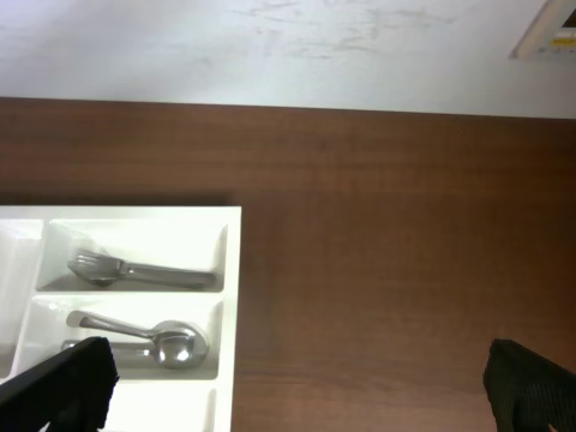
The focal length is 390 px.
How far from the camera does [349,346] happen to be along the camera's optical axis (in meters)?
0.512

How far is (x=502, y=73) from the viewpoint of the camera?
552 mm

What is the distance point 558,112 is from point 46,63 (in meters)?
0.806

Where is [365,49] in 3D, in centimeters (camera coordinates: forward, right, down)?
(52.6, 10.6, -22.6)

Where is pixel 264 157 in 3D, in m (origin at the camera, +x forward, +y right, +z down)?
(0.614, -0.036, -0.091)

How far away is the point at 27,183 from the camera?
602mm

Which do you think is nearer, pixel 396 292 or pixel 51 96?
pixel 396 292

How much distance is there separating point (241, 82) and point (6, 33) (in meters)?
0.322

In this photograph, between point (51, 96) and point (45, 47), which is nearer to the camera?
point (45, 47)

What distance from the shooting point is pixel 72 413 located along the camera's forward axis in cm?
8.2

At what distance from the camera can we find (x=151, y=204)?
0.588 m

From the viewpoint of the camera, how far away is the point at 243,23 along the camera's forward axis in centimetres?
49.6

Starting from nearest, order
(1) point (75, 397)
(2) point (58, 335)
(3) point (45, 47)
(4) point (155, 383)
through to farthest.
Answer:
(1) point (75, 397) < (4) point (155, 383) < (2) point (58, 335) < (3) point (45, 47)

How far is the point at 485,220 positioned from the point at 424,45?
0.876ft

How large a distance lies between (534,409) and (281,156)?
1.831 feet

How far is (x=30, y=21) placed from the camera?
0.510m

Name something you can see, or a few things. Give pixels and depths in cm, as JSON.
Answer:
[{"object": "container", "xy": [229, 299], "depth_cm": 48.2}]

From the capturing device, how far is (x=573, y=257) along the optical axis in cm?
55.3
